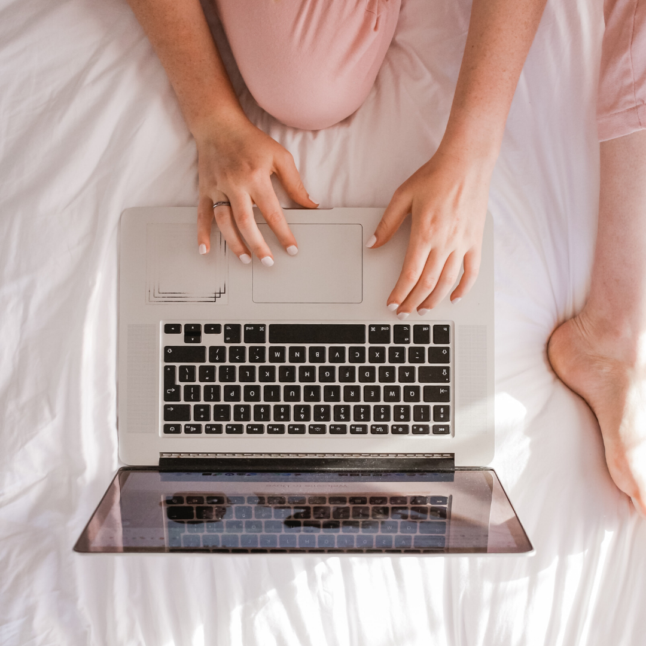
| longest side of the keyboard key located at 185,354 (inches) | 1.6 |
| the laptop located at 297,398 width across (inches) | 14.3 |
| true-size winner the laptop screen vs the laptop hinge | laptop screen |
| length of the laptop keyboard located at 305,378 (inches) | 10.6 |
